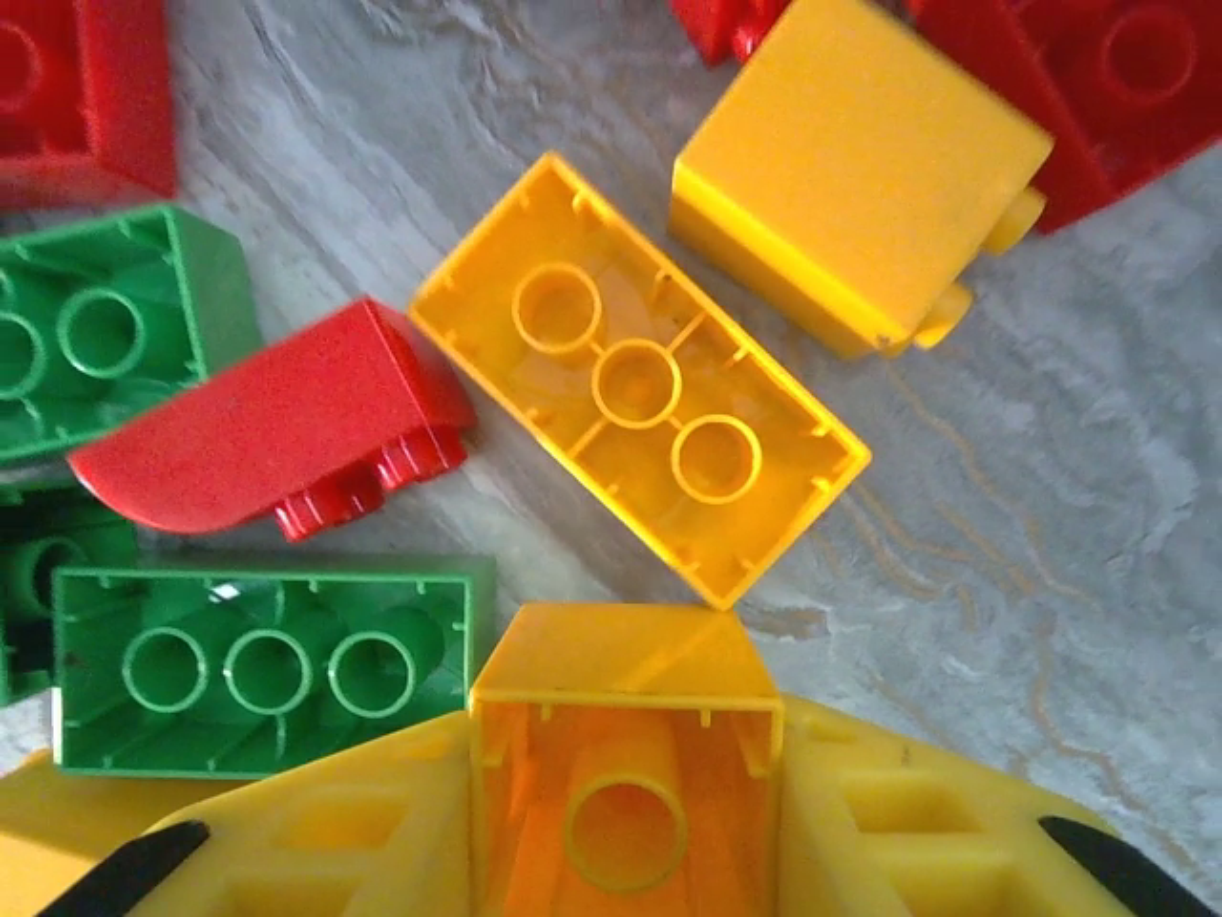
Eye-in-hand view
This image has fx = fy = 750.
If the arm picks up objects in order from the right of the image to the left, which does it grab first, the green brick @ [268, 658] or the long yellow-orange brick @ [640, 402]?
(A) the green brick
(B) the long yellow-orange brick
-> (B) the long yellow-orange brick
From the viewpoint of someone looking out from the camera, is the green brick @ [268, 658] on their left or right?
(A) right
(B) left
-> (B) left
